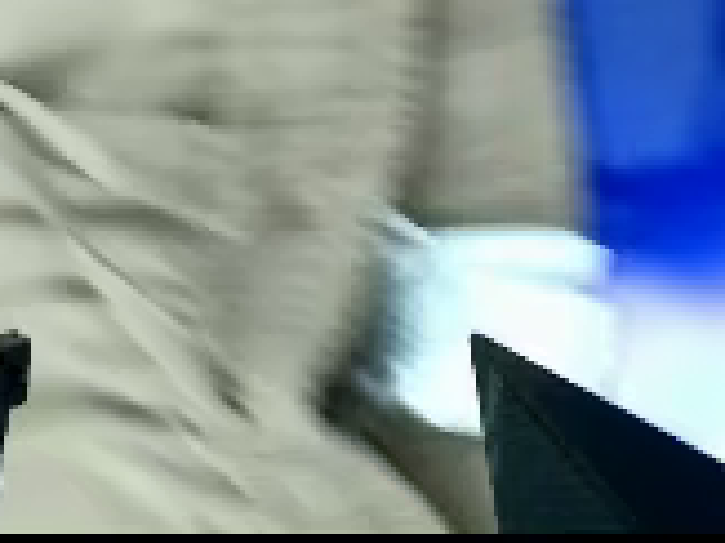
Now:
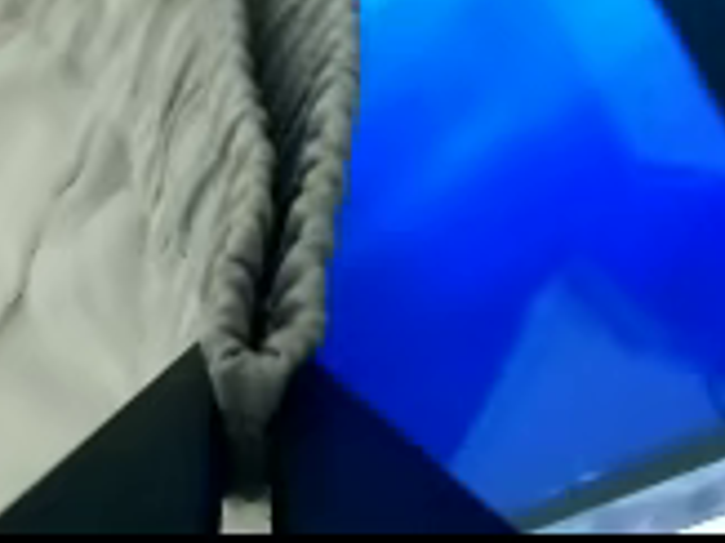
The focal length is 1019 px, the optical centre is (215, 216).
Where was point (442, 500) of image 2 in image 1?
on the gripper
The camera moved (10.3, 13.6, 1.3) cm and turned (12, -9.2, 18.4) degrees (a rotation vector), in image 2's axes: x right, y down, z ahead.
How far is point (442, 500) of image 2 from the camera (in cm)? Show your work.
In image 1: it moves with the camera, so can't triangulate
Estimated depth ≈ 12.9 cm
